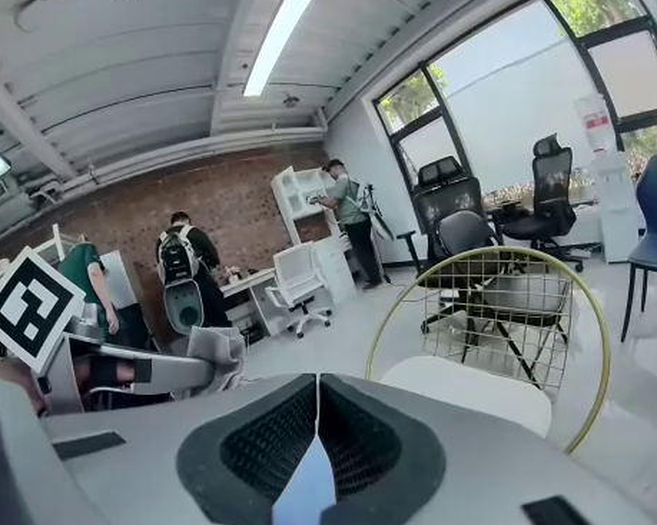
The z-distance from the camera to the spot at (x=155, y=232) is 2.19m.
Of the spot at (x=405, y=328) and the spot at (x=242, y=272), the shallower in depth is the spot at (x=405, y=328).
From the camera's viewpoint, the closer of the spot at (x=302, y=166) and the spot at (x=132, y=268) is the spot at (x=132, y=268).
